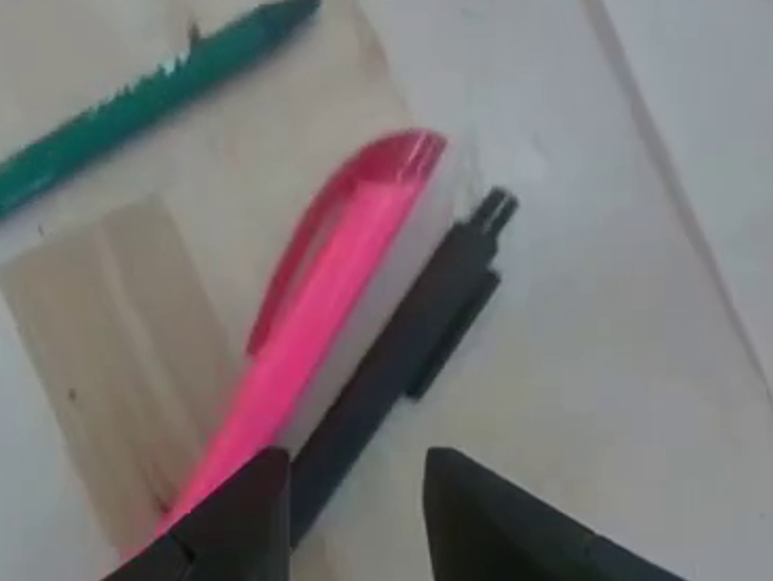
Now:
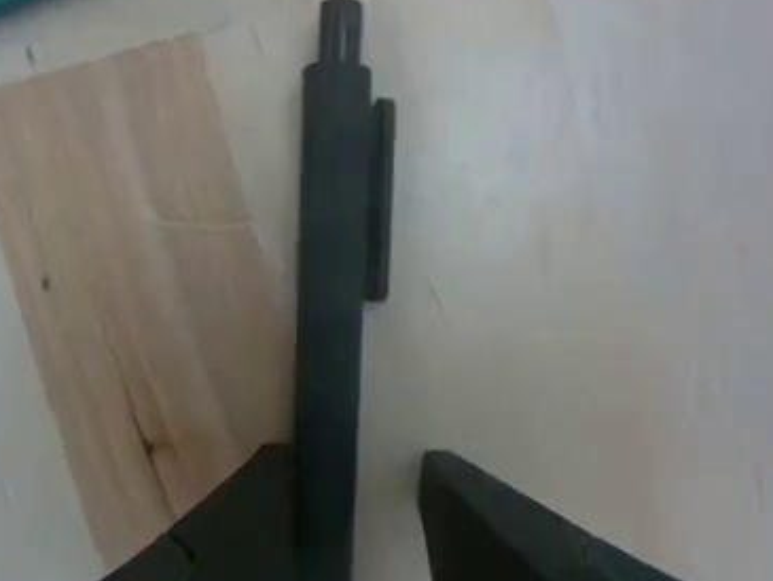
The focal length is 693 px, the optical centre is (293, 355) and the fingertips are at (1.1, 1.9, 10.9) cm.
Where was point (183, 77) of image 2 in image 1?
[153, 224]
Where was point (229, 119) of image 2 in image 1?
[192, 249]
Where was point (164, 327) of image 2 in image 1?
[164, 419]
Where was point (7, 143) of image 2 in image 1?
[30, 293]
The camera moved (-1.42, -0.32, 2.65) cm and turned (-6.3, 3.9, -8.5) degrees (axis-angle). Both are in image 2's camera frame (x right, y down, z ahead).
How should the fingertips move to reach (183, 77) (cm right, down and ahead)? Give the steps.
Same point in image 1: (153, 224)
Lens distortion: small
Corrected for the turn = (153, 224) rotated by (6.3, -3.9, 8.5) degrees = (126, 117)
Disparity in x = 126 - 183 = -57 px
Pixels from centre = 126 - 293 = -167 px
Depth = (focal length * move right - pixels from centre * move ahead) / disparity = (693 * (-1.42) - (-167) * 2.65) / (-57) = (-984.06 - (-442.55)) / (-57) = -541.51 / (-57) = 9.5 cm
Right of the camera = (x - centre x) * depth / focal length = (183 - 293) * 9.5 / 693 = -1.5 cm
Down from the camera = (y - centre y) * depth / focal length = (77 - 355) * 9.5 / 693 = -3.8 cm
From the fingertips = (right, down, depth) - fingertips = (-1.5, -3.8, 9.5) - (1.1, 1.9, 10.9) = (-2.6, -5.7, -1.4) cm
Would closing now pinch that exact spot? no
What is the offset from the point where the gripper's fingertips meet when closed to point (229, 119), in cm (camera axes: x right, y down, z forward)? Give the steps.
Same point in image 1: (192, 249)
Lens distortion: small
Corrected for the turn = (192, 249) rotated by (6.3, -3.9, 8.5) degrees = (164, 150)
Disparity in x = 164 - 229 = -65 px
Pixels from centre = 164 - 293 = -129 px
Depth = (focal length * move right - pixels from centre * move ahead) / disparity = (693 * (-1.42) - (-129) * 2.65) / (-65) = (-984.06 - (-341.85)) / (-65) = -642.21 / (-65) = 9.9 cm
Right of the camera = (x - centre x) * depth / focal length = (229 - 293) * 9.9 / 693 = -0.9 cm
Down from the camera = (y - centre y) * depth / focal length = (119 - 355) * 9.9 / 693 = -3.4 cm
From the fingertips = (right, down, depth) - fingertips = (-0.9, -3.4, 9.9) - (1.1, 1.9, 10.9) = (-2.0, -5.3, -1.0) cm
Would closing now pinch that exact spot? no
